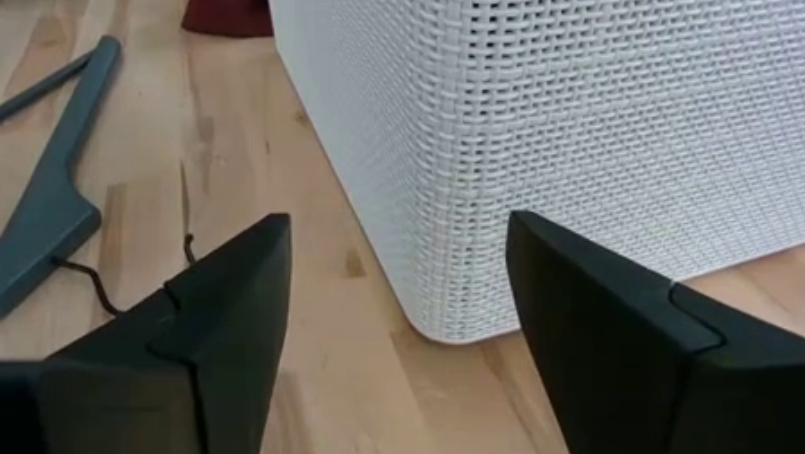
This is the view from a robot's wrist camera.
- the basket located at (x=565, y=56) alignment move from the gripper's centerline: 51 mm to the right and 21 mm up.
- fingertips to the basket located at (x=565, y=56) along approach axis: 77 mm.
